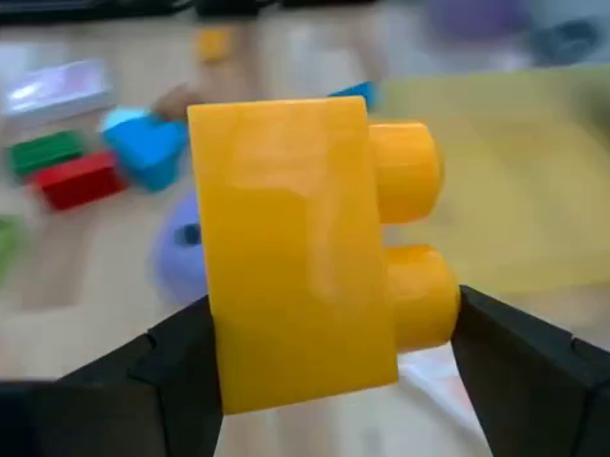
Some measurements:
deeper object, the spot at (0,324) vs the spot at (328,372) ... The spot at (0,324)
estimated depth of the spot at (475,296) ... 97 millimeters
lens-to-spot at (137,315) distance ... 291 millimeters
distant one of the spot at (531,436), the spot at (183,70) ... The spot at (183,70)
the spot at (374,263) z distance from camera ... 89 millimeters
